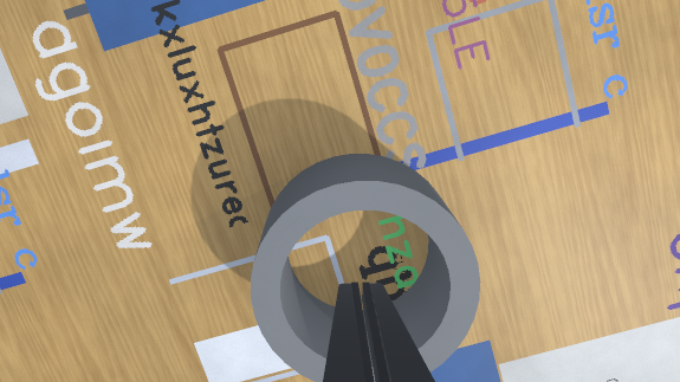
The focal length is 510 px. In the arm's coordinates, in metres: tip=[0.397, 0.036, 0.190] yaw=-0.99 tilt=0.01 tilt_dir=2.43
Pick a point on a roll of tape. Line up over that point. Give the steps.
Roll of tape: at (350, 188)
Going straight down, the gripper lands at: (340, 154)
Offset right in the image ≈ 0.002 m
Offset up in the image ≈ -0.004 m
Image right, in the arm's axes = (cos(yaw), sin(yaw)) = (cos(-0.99), sin(-0.99)) = (0.549, -0.836)
Image up, in the arm's axes = (-sin(yaw), cos(yaw)) = (0.836, 0.549)
Move = offset right · image right + offset up · image up = 0.002 · (0.549, -0.836) + (-0.004) · (0.836, 0.549) = (-0.002, -0.004) m
Target = tip + move = (0.397, 0.036) + (-0.002, -0.004) = (0.395, 0.032) m
Length of the move = √((-0.002)² + (-0.004)²) = 0.004 m
Already lined up (within 0.02 m)? 0.004 < 0.02, so yes
